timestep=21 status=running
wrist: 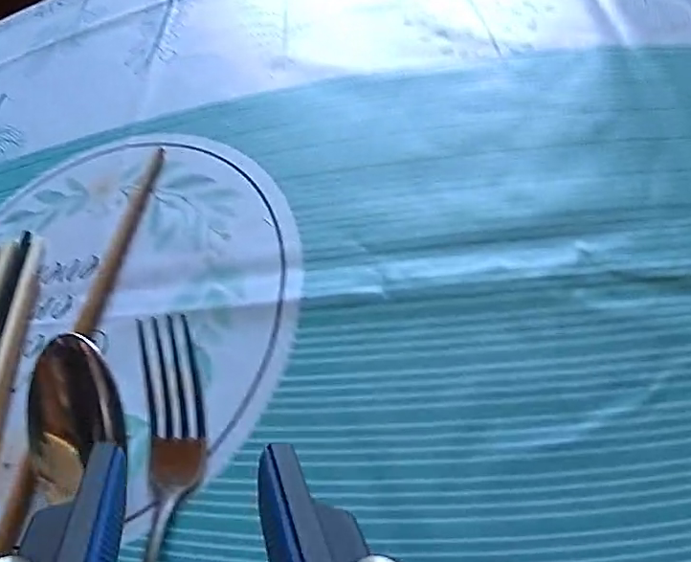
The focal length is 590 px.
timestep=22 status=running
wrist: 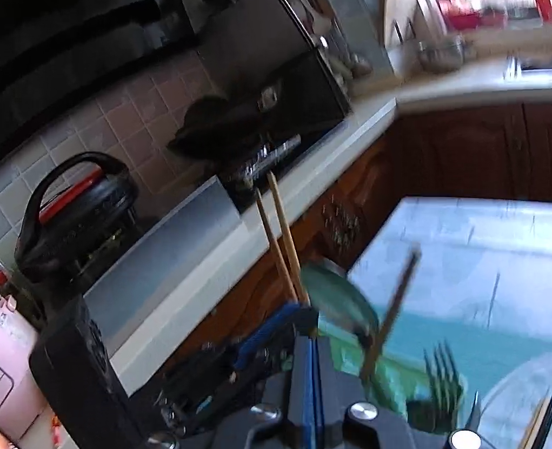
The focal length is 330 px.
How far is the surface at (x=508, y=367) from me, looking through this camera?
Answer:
8.6 in.
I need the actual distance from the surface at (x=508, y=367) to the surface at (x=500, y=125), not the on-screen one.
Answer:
24.5 in.
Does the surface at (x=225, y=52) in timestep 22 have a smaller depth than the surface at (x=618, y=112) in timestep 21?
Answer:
No.
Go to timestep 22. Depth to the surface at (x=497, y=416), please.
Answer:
7.4 in.
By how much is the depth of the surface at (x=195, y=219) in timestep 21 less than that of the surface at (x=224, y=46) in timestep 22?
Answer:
27.4 in.
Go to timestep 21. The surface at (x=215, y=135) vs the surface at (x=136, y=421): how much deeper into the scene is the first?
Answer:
2.7 in.
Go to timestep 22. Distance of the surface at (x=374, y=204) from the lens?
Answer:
28.8 in.
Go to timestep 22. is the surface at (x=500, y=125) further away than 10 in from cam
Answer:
Yes.
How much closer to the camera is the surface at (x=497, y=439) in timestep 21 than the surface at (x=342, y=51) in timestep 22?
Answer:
30.6 in.
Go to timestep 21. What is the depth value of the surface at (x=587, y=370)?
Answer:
5.9 in.
